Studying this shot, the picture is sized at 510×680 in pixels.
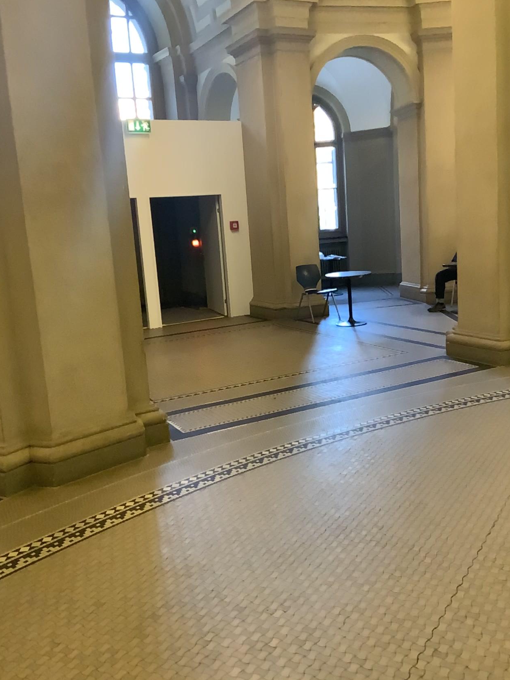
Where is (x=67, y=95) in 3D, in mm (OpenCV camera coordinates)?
(-1153, -1505, 3966)

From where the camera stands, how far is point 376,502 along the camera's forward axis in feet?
11.4

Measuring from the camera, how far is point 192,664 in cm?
232

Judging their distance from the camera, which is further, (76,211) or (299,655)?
(76,211)

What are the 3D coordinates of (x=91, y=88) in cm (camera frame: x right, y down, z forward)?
(-103, -158, 406)

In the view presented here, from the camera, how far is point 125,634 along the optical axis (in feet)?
8.29

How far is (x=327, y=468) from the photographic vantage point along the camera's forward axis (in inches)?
157

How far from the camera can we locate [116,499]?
3.75 metres

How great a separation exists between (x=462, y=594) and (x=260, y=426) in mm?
2367

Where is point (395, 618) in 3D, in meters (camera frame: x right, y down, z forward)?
(0.53, 1.05, 2.49)

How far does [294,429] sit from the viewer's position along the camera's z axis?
471cm

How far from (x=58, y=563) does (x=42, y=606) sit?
1.15 feet

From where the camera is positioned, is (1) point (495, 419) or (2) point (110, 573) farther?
(1) point (495, 419)

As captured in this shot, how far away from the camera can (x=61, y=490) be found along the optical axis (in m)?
3.98

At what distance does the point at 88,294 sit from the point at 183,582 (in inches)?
80.6

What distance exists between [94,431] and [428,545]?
2.29m

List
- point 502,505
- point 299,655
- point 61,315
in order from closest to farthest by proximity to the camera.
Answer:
1. point 299,655
2. point 502,505
3. point 61,315

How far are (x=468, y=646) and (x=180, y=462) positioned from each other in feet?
7.59

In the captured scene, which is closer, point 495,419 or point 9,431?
point 9,431

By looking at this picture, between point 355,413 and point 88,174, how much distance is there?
256 centimetres

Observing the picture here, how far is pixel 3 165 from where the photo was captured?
12.8 ft

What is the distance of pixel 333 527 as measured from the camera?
326 centimetres

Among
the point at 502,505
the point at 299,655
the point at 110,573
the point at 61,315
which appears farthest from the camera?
the point at 61,315
